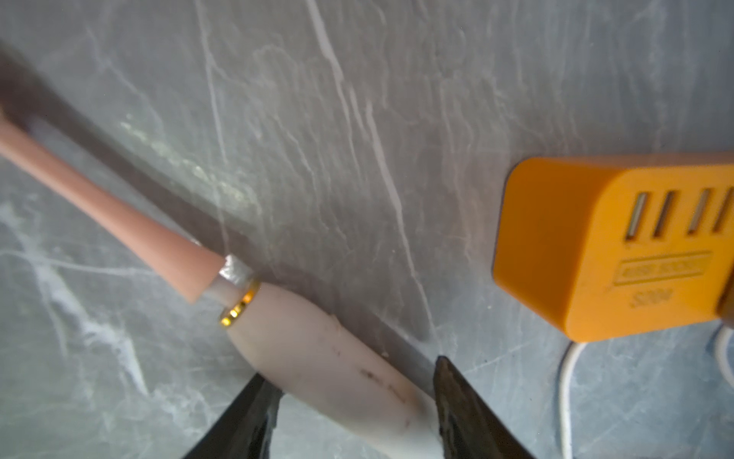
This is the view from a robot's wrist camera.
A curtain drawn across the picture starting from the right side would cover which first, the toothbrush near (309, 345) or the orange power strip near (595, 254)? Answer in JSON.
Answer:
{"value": "the orange power strip"}
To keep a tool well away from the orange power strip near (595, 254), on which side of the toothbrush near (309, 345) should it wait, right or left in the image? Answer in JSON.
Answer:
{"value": "left"}
